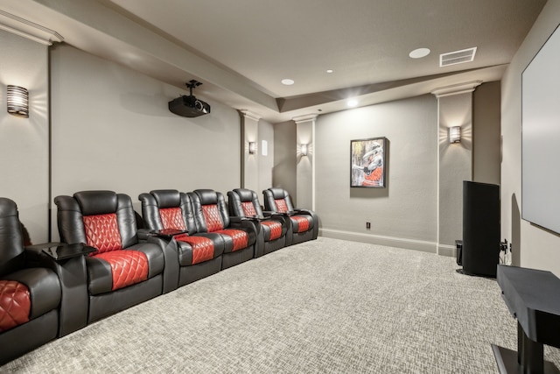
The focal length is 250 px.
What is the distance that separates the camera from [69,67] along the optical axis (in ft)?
9.86

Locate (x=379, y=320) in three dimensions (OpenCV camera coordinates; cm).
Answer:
(88, 118, 225)

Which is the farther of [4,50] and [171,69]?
[171,69]

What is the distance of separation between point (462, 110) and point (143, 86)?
509cm

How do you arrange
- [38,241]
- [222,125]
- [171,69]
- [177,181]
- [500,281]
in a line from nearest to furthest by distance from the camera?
[500,281] → [38,241] → [171,69] → [177,181] → [222,125]

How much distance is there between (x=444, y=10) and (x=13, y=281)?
4.42m

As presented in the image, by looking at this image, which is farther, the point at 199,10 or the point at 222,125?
the point at 222,125

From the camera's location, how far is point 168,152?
4.14 m

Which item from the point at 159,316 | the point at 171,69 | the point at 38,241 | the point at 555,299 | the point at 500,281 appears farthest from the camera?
the point at 171,69

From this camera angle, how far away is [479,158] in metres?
4.16

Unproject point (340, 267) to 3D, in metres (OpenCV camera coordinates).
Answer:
(0.88, 1.17, 3.67)

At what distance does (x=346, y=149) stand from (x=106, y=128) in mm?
4324

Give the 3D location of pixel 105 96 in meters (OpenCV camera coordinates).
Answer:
(-2.31, -1.19, 3.35)

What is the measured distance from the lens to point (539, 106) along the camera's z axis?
2.08 metres

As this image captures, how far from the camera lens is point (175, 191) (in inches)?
150

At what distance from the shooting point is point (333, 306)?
250cm

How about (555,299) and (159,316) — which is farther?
(159,316)

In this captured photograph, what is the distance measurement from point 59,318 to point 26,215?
1.35 meters

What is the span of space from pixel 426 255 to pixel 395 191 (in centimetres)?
127

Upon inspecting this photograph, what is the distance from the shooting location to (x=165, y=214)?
11.7 feet

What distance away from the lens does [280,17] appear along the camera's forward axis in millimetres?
2754

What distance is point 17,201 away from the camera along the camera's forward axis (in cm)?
257

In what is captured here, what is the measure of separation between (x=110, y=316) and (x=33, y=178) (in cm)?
169
